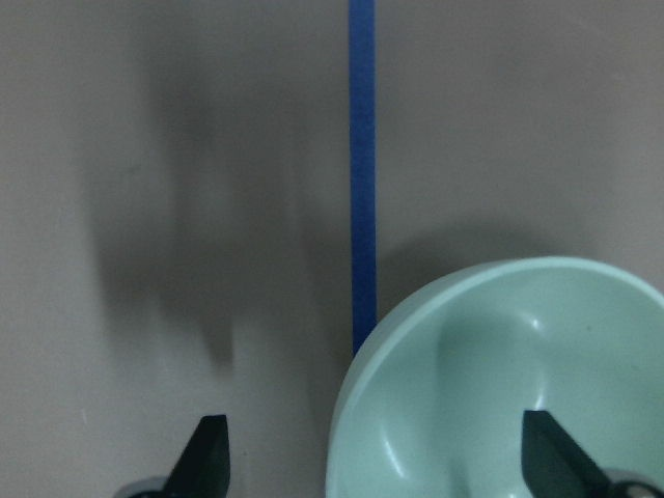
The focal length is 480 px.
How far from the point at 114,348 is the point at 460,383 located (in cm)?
13.6

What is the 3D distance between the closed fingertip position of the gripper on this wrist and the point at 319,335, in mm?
44

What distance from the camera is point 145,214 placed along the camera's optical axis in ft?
0.570

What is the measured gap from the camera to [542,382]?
20.0cm

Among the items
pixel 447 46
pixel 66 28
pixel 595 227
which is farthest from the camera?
pixel 595 227

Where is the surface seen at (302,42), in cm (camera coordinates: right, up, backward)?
(-1.2, 7.6, -17.4)

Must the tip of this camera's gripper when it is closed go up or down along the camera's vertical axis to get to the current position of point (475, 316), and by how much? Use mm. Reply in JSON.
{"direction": "up", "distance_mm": 31}

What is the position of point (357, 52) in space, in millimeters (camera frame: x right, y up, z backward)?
(8, 73, -178)

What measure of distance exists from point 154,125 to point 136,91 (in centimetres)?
1.2

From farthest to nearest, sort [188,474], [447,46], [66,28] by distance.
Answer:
[447,46], [66,28], [188,474]

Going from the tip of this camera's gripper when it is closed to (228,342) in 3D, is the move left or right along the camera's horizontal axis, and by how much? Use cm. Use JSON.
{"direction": "left", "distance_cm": 5.3}

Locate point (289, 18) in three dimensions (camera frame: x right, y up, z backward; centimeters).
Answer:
(-1.6, 8.3, -17.2)

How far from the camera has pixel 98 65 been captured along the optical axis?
16.3 cm

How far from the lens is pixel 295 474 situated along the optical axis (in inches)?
7.84

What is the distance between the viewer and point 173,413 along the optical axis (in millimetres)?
187

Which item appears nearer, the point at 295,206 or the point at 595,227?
the point at 295,206

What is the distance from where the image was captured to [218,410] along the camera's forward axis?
0.189 m

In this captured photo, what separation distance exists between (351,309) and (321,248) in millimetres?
28

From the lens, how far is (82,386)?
179 mm

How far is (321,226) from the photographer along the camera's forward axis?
18.5cm

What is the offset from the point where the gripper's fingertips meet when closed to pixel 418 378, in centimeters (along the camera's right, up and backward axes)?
(2.1, 0.6, -3.3)

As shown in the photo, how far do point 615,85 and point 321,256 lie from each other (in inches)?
5.55

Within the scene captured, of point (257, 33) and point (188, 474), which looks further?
point (257, 33)

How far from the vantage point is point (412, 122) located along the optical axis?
0.608 ft

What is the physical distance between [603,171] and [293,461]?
178mm

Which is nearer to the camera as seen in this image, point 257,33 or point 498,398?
point 257,33

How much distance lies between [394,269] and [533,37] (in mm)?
106
